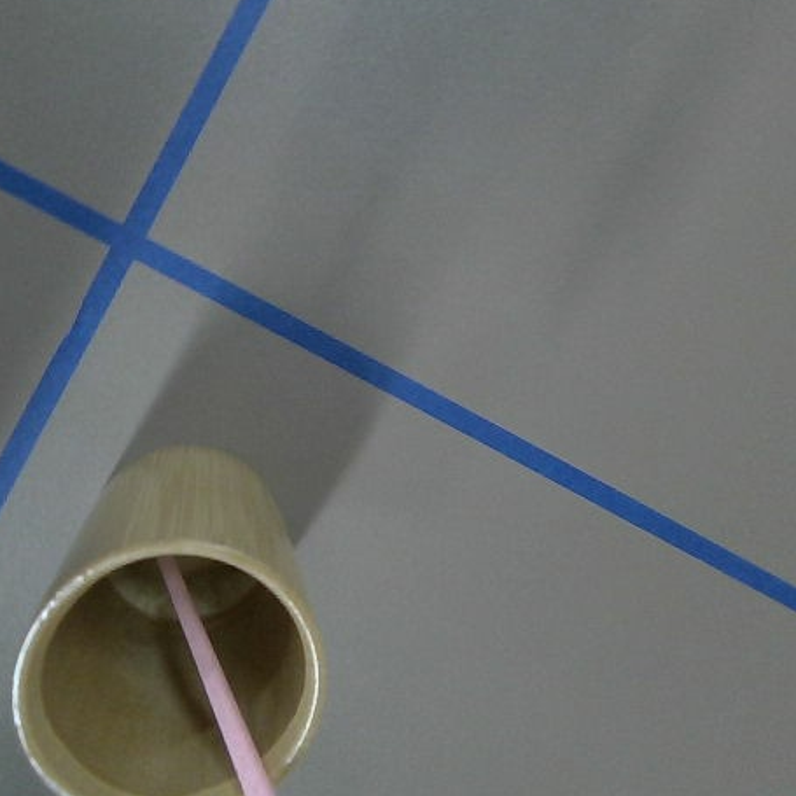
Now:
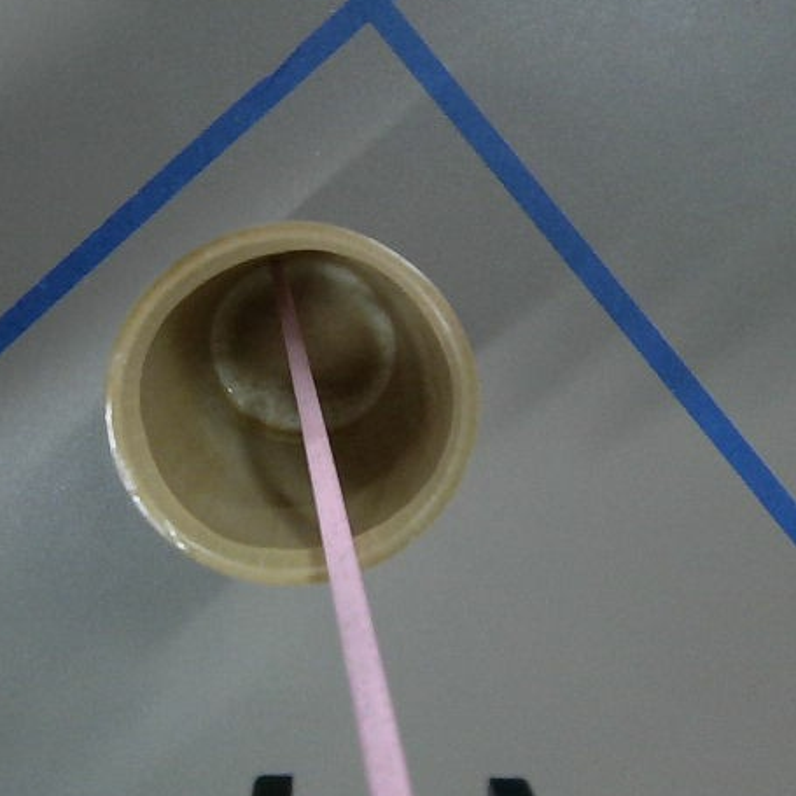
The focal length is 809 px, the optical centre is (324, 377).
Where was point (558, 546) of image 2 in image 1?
[468, 615]
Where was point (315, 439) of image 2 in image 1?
[209, 673]
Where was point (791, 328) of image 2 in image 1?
[580, 367]
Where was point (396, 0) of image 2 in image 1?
[149, 235]
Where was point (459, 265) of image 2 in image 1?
[292, 424]
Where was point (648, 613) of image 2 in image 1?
[563, 638]
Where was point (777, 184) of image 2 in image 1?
[521, 261]
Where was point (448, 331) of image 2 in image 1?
[270, 584]
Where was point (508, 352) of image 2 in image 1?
[361, 478]
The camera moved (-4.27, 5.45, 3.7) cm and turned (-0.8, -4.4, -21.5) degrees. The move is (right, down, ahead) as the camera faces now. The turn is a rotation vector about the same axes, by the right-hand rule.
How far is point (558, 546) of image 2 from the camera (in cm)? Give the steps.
Match in image 1: (468, 615)
Lens distortion: small
Corrected for the turn = (468, 615) rotated by (0.8, 4.4, 21.5) degrees = (434, 654)
Shift in x = 434 - 558 = -124 px
Pixels from centre = 434 - 324 = 110 px
Depth = (focal length · move right - pixels from centre · move ahead) / shift = (809 · (-4.27) - 110 · 3.7) / (-124) = (-3454.43 - 407) / (-124) = -3861.43 / (-124) = 31.1 cm
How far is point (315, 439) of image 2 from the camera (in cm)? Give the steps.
Match in image 1: (209, 673)
Lens distortion: small
Corrected for the turn = (209, 673) rotated by (0.8, 4.4, 21.5) degrees = (174, 607)
Shift in y = 607 - 439 = 168 px
Pixels from centre = 607 - 377 = 230 px
Depth = (focal length · move down - pixels from centre · move ahead) / shift = (809 · 5.45 - 230 · 3.7) / 168 = (4409.05 - 851) / 168 = 3558.05 / 168 = 21.2 cm
